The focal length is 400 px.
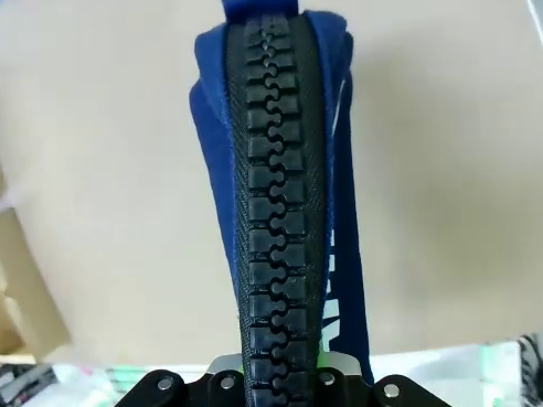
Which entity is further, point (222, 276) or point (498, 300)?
point (222, 276)

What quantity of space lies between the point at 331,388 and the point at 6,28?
2.125ft

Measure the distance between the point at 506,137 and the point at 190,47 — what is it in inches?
11.77

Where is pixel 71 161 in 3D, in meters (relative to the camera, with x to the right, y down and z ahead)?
(-0.260, -0.058, 0.479)

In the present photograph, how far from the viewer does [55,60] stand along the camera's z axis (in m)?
0.448

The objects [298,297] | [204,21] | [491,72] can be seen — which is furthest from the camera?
[204,21]

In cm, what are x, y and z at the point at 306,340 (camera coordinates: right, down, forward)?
(0.8, 3.0, 8.5)

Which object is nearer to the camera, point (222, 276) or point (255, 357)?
point (255, 357)

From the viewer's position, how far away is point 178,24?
1.216ft

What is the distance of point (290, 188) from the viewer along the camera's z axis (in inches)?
3.37

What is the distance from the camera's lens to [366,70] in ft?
1.039

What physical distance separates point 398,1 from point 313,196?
279mm

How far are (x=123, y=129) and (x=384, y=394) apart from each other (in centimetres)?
41.2

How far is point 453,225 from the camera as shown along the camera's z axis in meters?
0.320

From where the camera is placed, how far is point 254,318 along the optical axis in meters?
0.086

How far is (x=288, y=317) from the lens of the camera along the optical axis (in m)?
0.085

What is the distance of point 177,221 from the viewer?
43.4cm
